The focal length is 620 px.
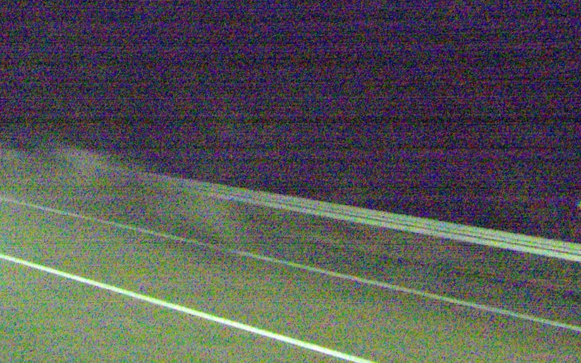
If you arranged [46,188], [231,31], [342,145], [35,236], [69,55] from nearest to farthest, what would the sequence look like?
1. [35,236]
2. [46,188]
3. [342,145]
4. [69,55]
5. [231,31]

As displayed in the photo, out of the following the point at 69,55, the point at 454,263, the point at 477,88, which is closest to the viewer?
the point at 454,263

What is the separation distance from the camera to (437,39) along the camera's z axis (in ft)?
57.7

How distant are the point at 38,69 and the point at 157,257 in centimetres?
1659

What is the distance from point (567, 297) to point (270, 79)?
1000 centimetres

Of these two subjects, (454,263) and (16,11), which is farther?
(16,11)

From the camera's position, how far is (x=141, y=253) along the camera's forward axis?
8.55 meters

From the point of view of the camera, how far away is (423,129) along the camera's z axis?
63.9ft

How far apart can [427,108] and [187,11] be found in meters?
8.53

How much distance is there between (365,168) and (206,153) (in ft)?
16.5

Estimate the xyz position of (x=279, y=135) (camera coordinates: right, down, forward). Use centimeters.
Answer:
(-38, -139, 1944)

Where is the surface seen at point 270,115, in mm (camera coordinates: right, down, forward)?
(-662, -1984, 19504)

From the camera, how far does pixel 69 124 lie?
75.9 ft

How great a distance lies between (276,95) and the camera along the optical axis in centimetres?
1902

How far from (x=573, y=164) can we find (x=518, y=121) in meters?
1.70

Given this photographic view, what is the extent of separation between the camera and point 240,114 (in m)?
21.3

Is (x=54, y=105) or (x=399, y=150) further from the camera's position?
(x=54, y=105)

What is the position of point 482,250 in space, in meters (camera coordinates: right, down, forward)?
(3.47, 1.21, 12.42)

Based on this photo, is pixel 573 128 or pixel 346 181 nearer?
pixel 573 128

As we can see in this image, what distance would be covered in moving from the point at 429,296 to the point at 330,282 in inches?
51.2

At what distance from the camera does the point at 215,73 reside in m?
19.9

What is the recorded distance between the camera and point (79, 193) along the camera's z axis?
50.9ft

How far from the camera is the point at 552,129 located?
59.1 feet
